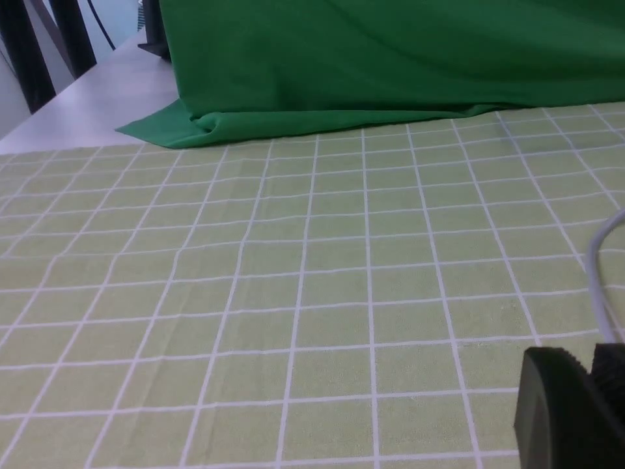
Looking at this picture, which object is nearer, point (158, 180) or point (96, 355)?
point (96, 355)

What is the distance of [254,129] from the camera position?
2.029 ft

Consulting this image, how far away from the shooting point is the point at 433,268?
1.303 ft

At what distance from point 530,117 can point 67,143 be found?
50.3cm

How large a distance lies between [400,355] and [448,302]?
0.183ft

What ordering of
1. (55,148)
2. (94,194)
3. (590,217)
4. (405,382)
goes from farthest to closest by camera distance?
(55,148) > (94,194) > (590,217) > (405,382)

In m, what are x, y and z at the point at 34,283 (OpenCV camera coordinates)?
(-0.203, 0.036, 0.451)

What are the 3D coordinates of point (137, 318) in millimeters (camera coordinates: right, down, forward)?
(-114, 55, 395)

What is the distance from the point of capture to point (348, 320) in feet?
1.187

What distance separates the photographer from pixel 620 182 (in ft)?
1.501

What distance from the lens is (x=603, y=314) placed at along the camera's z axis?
33.4cm

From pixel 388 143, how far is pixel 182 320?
285mm

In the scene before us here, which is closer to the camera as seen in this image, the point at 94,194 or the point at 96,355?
the point at 96,355

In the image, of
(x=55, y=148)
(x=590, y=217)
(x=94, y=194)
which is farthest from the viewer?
(x=55, y=148)

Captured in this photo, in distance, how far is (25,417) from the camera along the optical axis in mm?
337

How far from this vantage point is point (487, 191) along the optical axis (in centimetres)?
47.3

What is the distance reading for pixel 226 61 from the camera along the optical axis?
0.600 meters

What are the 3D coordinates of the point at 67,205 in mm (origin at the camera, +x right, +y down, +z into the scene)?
(-221, -26, 553)

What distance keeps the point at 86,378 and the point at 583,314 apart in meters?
0.295

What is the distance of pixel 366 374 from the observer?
0.324 m

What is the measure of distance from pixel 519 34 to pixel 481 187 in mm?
193

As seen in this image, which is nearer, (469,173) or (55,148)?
(469,173)

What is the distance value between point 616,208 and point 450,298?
165mm
